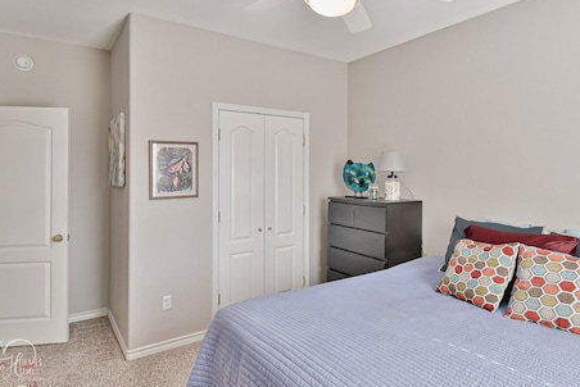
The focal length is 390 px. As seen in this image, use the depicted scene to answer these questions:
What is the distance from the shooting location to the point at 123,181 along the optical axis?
3.15m

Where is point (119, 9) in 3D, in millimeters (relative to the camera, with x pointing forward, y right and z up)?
(2892, -1247, 1369)

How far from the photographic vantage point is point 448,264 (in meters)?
2.30

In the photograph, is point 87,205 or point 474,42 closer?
point 474,42

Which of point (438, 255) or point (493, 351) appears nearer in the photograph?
point (493, 351)

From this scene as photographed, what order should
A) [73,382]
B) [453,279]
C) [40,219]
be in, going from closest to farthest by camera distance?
[453,279]
[73,382]
[40,219]

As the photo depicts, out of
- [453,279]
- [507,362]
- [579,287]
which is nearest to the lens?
[507,362]

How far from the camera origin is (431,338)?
1567 millimetres

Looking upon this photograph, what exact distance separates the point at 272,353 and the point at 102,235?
2995mm

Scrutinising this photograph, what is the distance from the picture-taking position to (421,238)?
334cm

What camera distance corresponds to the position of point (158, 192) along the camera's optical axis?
10.3ft

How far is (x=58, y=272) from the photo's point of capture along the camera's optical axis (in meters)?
3.45

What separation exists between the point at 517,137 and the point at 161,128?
8.71 ft

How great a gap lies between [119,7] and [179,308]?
2345 mm

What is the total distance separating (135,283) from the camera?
3.09 m

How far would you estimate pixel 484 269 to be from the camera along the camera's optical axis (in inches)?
79.0

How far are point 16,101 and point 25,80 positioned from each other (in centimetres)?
21

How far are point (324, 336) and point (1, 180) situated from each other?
309 cm

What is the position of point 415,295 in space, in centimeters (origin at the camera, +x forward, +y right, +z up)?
(211, 69, -55)

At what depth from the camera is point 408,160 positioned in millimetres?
3428

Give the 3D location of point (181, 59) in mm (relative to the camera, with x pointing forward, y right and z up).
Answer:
(3172, -872, 1098)

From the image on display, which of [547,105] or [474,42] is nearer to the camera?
[547,105]

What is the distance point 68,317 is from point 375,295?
2.83m
